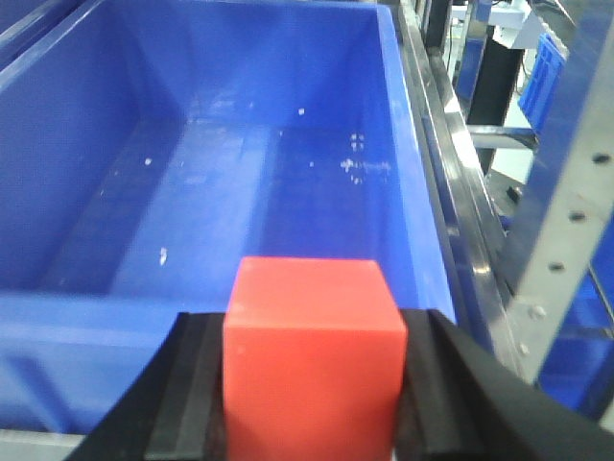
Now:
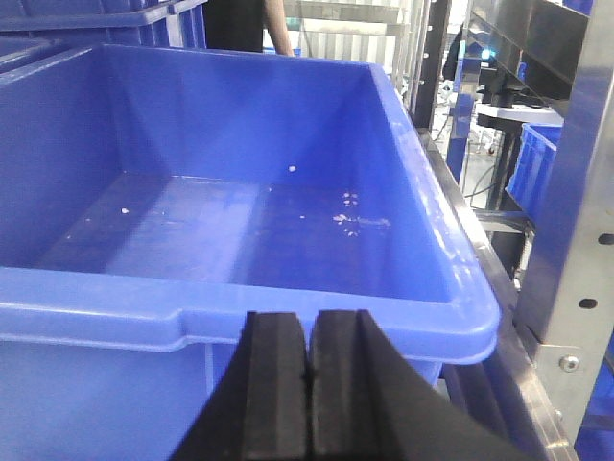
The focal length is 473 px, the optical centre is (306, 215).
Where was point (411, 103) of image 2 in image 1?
[423, 18]
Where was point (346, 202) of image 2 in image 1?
[353, 145]
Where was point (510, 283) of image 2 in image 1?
[499, 228]
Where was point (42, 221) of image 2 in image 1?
[78, 183]
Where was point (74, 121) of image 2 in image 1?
[93, 82]
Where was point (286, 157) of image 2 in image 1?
[295, 100]
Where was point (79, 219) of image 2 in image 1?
[108, 173]
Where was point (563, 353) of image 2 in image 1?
[532, 305]
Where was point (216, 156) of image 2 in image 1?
[228, 101]
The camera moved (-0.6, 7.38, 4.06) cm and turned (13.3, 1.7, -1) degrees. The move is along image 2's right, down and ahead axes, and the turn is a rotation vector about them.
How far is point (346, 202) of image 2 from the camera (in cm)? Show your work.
Same point in image 1: (353, 145)
Lens distortion: small
Without the rotation = (353, 145) rotated by (-13.3, -1.7, 1) degrees = (339, 256)
Disparity in y = 256 - 202 = 54 px
Pixels from centre = 256 - 215 = 41 px
Depth = (focal length · move down - pixels from centre · move ahead) / disparity = (473 · 7.38 - 41 · 4.06) / 54 = (3490.74 - 166.46) / 54 = 3324.28 / 54 = 61.6 cm
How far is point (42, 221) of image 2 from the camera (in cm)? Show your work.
Same point in image 1: (78, 183)
Lens distortion: small
Without the rotation = (78, 183) rotated by (-13.3, -1.7, 1) degrees = (58, 290)
Disparity in y = 290 - 221 = 69 px
Pixels from centre = 290 - 215 = 75 px
Depth = (focal length · move down - pixels from centre · move ahead) / disparity = (473 · 7.38 - 75 · 4.06) / 69 = (3490.74 - 304.5) / 69 = 3186.24 / 69 = 46.2 cm
